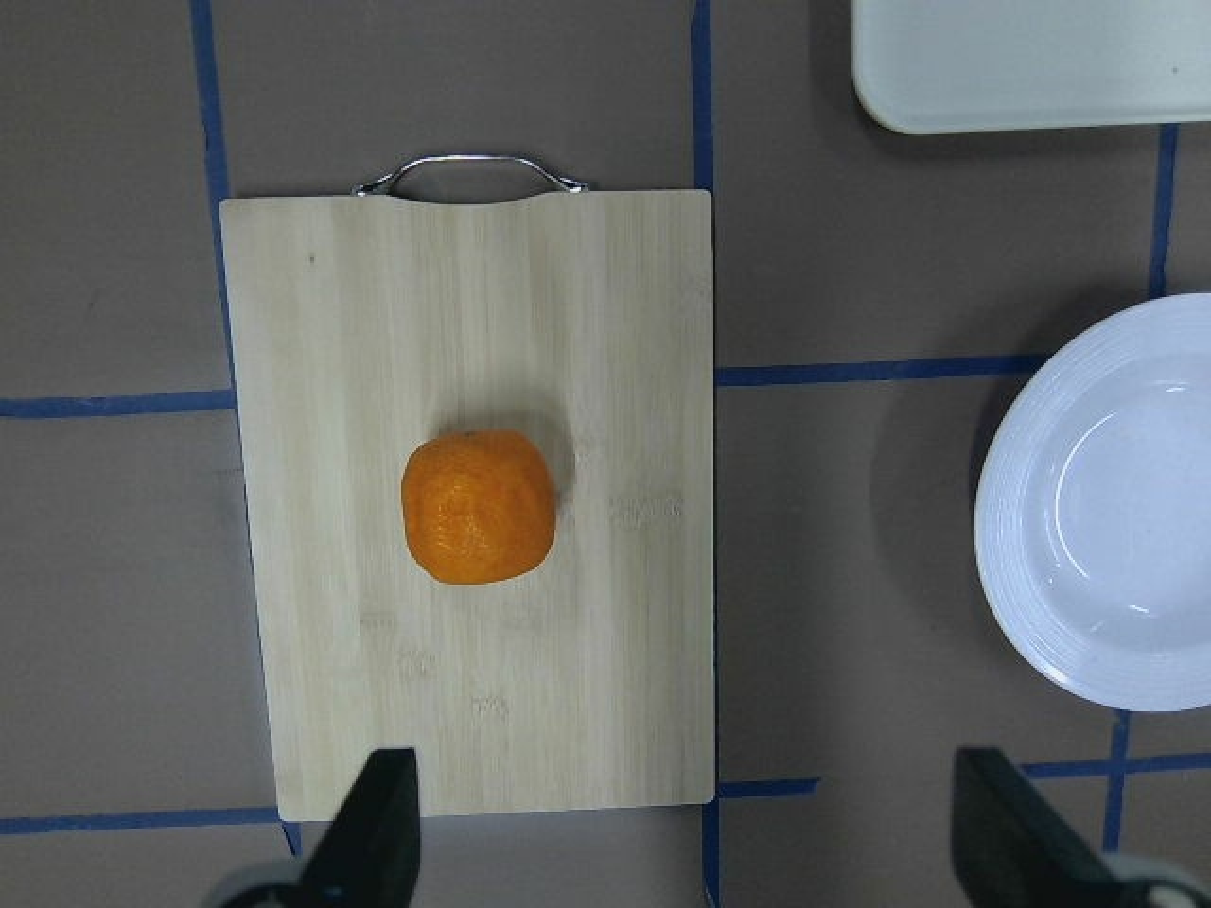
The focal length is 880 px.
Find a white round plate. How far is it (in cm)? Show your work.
Location: (1094, 481)
Edges: (1092, 328), (1092, 700)
Size in the image = 700 − 328 = 372 px
Physical size ≈ 19.9 cm
Depth = focal length × physical size / size in the image = 880 × 19.9 / 372 = 47.1 cm
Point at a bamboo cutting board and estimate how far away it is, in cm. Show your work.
Location: (398, 322)
Edges: (466, 207), (480, 812)
Size in the image = √((480 − 466)² + (812 − 207)²) = 605 px
Physical size ≈ 32.4 cm
Depth = focal length × physical size / size in the image = 880 × 32.4 / 605 = 47.1 cm
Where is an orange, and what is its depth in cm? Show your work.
Location: (477, 490)
Edges: (403, 514), (555, 499)
Size in the image = √((555 − 403)² + (514 − 499)²) = 153 px
Physical size ≈ 6.9 cm
Depth = focal length × physical size / size in the image = 880 × 6.9 / 153 = 39.7 cm
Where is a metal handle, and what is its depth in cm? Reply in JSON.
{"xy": [381, 188], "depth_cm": 43.5}
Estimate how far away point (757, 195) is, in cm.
44.6
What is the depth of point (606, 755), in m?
0.483
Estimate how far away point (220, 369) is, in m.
0.451
